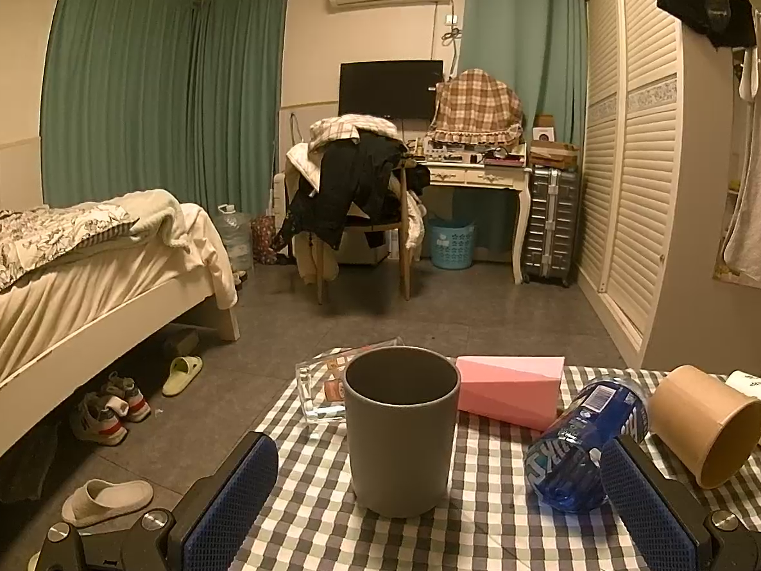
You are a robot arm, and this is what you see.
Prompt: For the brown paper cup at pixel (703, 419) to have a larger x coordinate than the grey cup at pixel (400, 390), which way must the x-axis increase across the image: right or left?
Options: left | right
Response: right

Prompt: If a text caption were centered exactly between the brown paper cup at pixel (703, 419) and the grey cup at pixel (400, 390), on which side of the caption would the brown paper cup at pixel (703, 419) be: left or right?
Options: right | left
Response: right

